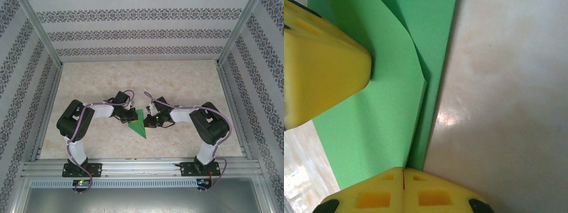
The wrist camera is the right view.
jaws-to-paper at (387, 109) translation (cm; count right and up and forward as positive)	[-1, 3, 1]
